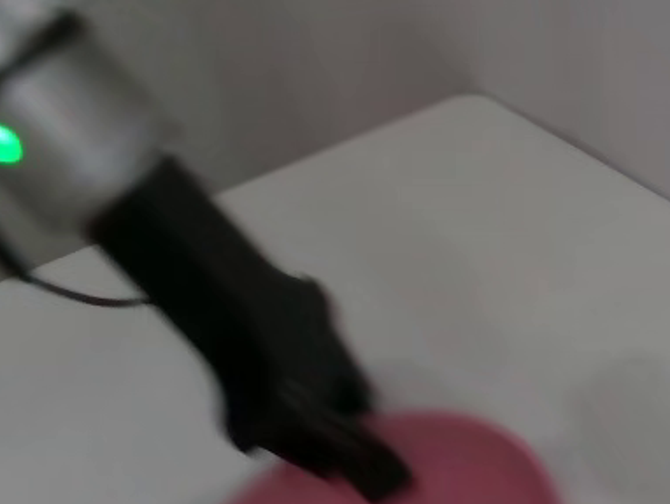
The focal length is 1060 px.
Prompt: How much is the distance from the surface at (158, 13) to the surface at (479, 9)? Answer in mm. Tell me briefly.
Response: Best guess: 349 mm.

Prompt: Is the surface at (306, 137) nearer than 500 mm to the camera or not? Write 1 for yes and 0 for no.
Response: 0

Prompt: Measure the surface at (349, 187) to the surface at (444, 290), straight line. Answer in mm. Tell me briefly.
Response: I'd say 166 mm.

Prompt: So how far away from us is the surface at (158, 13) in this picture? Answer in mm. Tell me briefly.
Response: Roughly 983 mm from the viewpoint.

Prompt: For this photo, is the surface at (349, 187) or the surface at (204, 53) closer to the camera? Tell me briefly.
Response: The surface at (349, 187) is in front.

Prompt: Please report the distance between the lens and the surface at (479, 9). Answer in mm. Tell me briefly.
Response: I'd estimate 758 mm.

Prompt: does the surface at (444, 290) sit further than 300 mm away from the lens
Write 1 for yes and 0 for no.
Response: 1

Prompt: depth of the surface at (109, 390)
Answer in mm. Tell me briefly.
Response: Its depth is about 632 mm.

